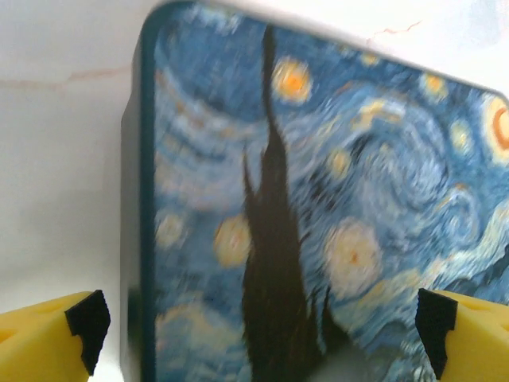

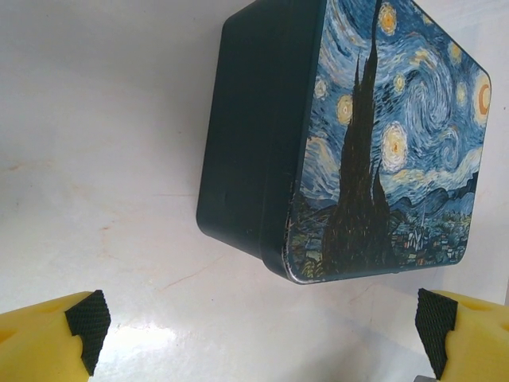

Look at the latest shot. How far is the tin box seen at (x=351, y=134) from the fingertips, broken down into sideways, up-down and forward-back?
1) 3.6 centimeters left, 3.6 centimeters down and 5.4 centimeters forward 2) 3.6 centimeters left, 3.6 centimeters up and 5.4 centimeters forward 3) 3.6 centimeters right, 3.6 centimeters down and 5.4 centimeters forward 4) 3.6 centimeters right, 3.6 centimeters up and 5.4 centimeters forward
4
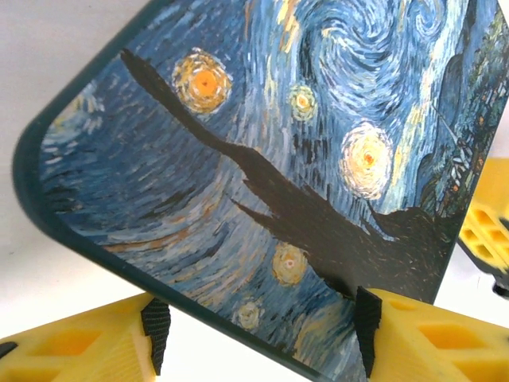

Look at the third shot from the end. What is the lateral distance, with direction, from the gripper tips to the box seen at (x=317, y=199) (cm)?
1.7 centimeters right
